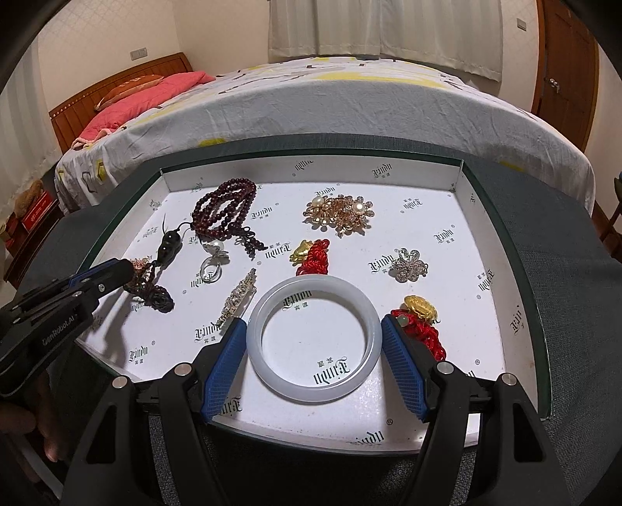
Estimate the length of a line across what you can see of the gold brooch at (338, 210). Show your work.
Physical size ≈ 4.4 cm
Edge pixels: (314, 198), (366, 225)
Size in pixels = √((366 - 314)² + (225 - 198)²) = 59 px
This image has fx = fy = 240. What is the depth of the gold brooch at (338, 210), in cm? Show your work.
Distance from the camera = focal length × physical size / size in pixels = 240 × 4.4 / 59 = 17.9 cm
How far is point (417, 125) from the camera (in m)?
0.300
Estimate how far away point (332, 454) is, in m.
0.081
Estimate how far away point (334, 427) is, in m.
0.091
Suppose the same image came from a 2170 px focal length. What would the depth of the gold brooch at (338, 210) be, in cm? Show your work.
Distance from the camera = focal length × physical size / size in pixels = 2170 × 4.4 / 59 = 161.8 cm
